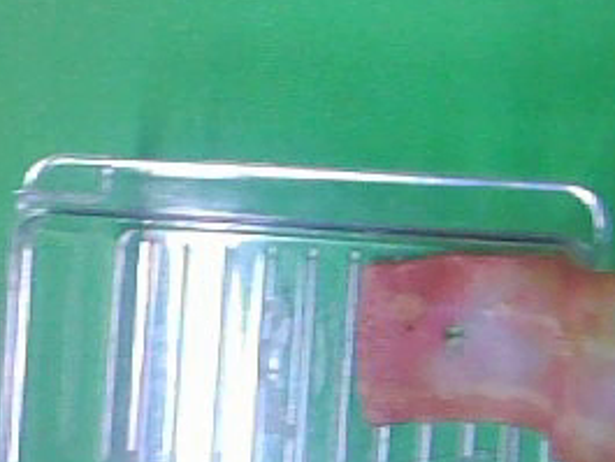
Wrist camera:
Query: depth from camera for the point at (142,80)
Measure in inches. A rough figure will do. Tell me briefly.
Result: Depth: 12 inches.
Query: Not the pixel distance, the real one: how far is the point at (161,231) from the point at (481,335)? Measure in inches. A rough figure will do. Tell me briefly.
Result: They're about 3 inches apart.
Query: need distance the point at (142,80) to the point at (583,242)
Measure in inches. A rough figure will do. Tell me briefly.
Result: I get 5 inches.
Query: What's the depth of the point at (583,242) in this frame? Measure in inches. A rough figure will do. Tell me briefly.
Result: Roughly 11 inches from the viewpoint.
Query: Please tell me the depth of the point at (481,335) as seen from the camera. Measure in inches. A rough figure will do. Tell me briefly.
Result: It's roughly 11 inches from the lens.
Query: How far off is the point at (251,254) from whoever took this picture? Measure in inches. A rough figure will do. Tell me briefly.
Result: I'd estimate 12 inches.
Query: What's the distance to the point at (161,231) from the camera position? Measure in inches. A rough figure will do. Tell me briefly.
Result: About 12 inches.
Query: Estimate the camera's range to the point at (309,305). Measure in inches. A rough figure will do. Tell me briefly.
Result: Around 12 inches.
